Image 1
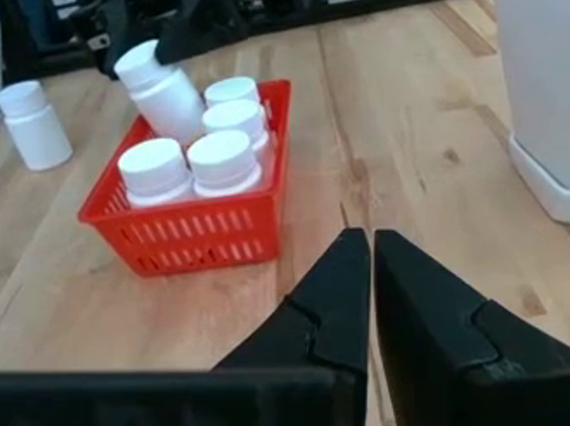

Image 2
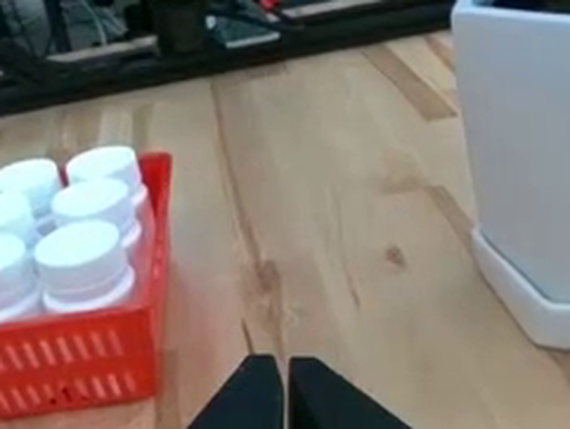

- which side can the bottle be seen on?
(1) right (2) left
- 2
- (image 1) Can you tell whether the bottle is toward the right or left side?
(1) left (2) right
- 1
